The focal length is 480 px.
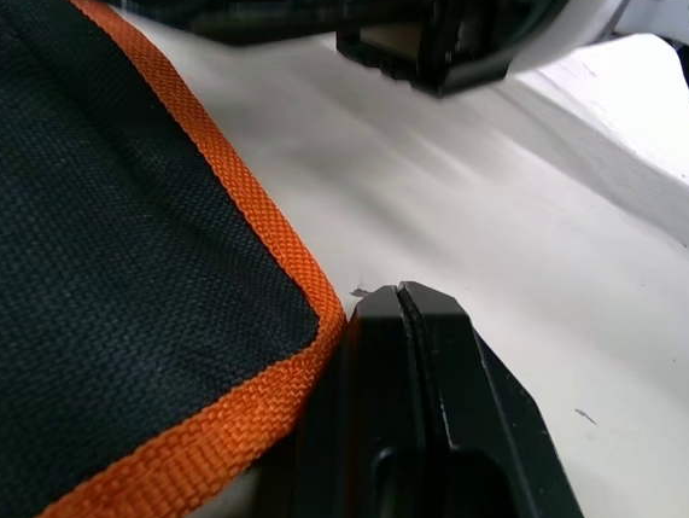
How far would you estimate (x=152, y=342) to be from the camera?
0.07 metres

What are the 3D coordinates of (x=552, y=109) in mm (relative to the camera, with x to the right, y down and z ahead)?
(99, -71, 222)

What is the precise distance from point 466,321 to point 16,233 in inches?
2.61

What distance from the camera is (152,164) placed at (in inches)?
3.44

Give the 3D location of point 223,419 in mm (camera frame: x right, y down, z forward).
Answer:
(-16, 22, 66)

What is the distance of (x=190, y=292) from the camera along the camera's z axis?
0.07 m

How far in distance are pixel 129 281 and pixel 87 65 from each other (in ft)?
0.17

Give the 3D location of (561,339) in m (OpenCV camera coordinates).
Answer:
(0.055, 0.020, 0.118)

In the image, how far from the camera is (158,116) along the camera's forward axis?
0.10 metres

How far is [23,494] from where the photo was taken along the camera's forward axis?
0.183ft

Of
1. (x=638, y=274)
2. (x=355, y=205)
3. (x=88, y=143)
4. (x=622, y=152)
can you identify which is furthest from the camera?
(x=622, y=152)

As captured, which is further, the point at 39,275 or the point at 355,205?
the point at 355,205

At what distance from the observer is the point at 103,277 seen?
0.07m

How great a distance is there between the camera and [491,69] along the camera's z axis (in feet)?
0.36

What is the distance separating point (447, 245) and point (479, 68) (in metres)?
0.04

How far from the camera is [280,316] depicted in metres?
0.08

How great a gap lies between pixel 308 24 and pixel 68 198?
0.152ft

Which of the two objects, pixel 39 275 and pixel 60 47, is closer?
pixel 39 275

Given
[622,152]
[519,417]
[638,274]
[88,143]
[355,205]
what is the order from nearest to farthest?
1. [519,417]
2. [88,143]
3. [355,205]
4. [638,274]
5. [622,152]

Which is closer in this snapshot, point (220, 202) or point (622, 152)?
point (220, 202)

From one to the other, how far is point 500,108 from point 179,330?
17.3 cm

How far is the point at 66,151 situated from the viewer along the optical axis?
80 mm
